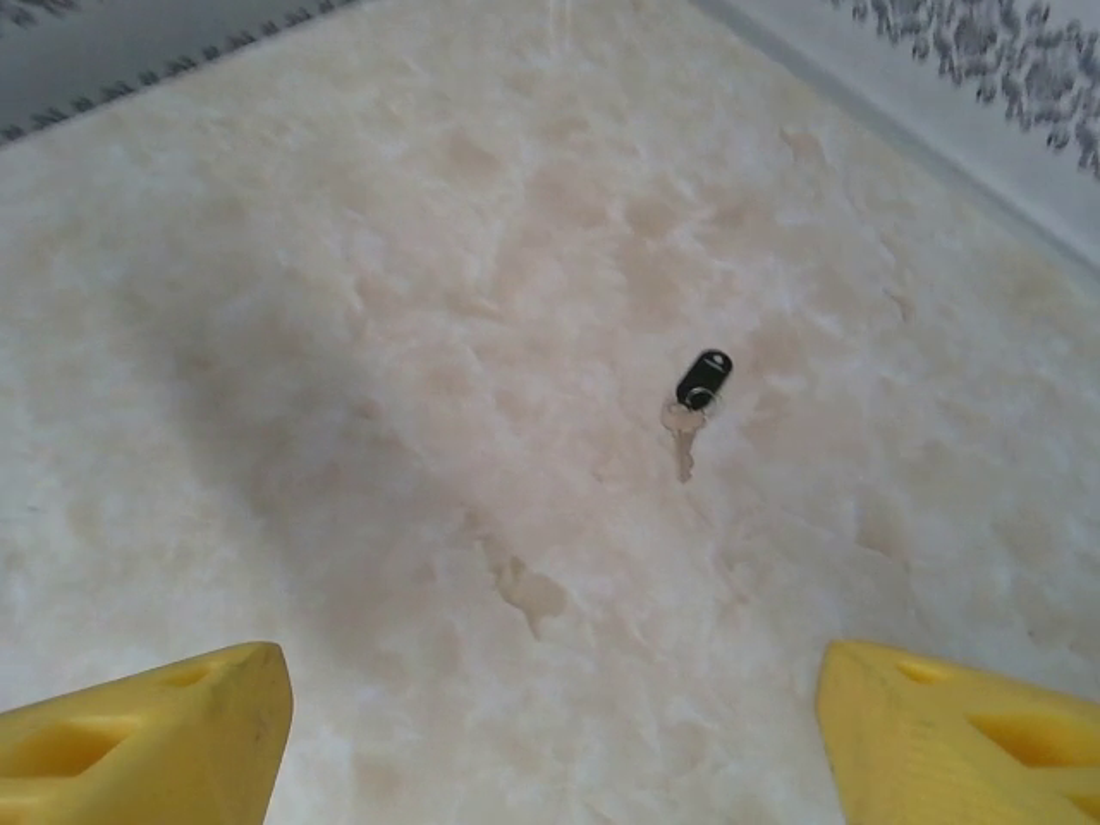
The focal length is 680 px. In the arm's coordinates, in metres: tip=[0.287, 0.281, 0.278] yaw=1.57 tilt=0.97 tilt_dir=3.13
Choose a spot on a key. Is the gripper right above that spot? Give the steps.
Key: pixel (684, 423)
Spot straight below the gripper: (549, 766)
Error right in the picture ~ 0.083 m
Error up in the picture ~ 0.184 m
Picture right, in the arm's axes = (cos(yaw), sin(yaw)) = (cos(1.57), sin(1.57)) = (0.001, 1.000)
Picture up, in the arm's axes = (-sin(yaw), cos(yaw)) = (-1.000, 0.001)
Move = error right * picture right + error up * picture up = 0.083 * (0.001, 1.000) + 0.184 * (-1.000, 0.001) = (-0.184, 0.083) m
Target = tip + move = (0.287, 0.281) + (-0.184, 0.083) = (0.103, 0.364) m
Length of the move = sqrt((-0.184)**2 + 0.083**2) = 0.202 m
Lined up (within 0.02 m)? 0.202 >= 0.02, so no
